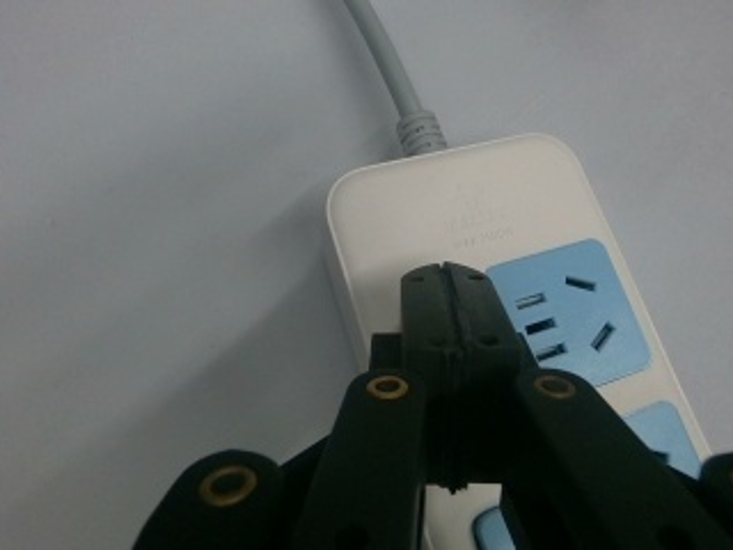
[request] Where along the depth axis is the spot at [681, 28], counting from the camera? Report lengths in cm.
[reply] Approximately 18.6 cm.
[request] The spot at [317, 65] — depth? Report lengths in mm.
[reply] The spot at [317, 65] sits about 162 mm away.
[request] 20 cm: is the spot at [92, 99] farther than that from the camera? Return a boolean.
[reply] False
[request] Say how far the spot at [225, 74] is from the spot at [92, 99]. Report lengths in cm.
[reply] My estimate is 3.9 cm.
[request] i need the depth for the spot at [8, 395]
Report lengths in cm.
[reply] 12.5 cm from the camera.
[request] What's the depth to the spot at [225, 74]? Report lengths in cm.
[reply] Depth: 15.7 cm.
